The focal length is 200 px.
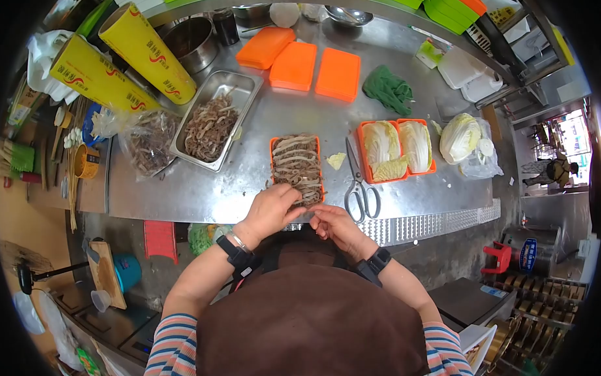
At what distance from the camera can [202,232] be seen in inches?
40.58

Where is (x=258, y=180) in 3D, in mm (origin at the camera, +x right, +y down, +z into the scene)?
(-105, -20, 491)

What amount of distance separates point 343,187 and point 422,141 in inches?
10.36

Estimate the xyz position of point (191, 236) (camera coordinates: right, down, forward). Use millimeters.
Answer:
(-556, 249, 900)

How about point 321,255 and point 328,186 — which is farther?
point 328,186

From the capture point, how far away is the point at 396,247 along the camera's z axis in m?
1.343

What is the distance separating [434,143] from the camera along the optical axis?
556 mm

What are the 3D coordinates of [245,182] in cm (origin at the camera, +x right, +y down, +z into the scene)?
(-13.8, -1.4, 49.0)

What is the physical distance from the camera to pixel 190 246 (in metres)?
0.903

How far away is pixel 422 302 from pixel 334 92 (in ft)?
1.765

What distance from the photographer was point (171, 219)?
46.9cm

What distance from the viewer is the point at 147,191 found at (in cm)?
45.1

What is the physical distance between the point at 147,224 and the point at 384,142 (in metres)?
1.228

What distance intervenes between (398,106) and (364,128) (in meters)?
0.155

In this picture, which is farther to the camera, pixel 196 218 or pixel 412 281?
pixel 196 218

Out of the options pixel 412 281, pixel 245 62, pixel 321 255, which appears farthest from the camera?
pixel 245 62

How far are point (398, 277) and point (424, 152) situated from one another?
348 millimetres

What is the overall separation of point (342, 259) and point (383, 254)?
0.093 m

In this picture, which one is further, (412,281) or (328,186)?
(328,186)

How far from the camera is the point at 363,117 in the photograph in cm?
52.7

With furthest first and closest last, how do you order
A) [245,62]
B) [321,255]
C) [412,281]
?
[245,62] > [321,255] > [412,281]

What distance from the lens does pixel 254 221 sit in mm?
380

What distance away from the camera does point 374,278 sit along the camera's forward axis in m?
0.327
